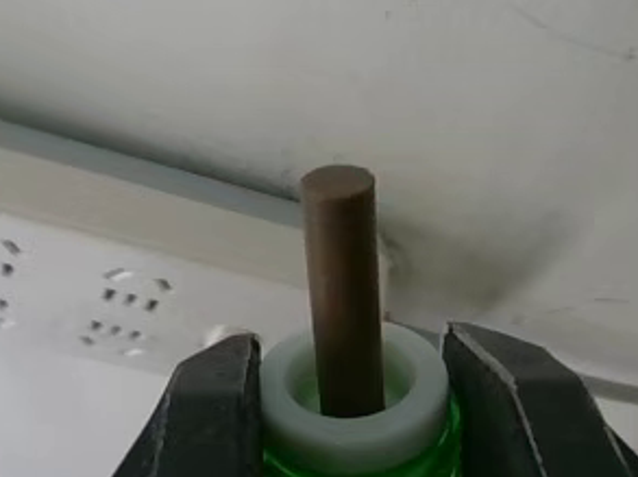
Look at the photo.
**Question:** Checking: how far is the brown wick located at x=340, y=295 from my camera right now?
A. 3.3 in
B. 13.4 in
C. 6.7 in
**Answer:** A.

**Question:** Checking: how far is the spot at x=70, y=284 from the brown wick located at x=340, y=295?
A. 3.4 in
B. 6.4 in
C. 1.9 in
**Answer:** B.

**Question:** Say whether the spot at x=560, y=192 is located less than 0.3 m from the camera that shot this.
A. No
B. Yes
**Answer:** B.

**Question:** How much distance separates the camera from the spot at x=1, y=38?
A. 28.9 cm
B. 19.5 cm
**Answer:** B.

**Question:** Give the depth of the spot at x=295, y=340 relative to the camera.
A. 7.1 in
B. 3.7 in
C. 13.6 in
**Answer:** B.

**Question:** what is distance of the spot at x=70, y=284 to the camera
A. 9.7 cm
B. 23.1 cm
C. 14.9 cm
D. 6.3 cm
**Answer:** B.

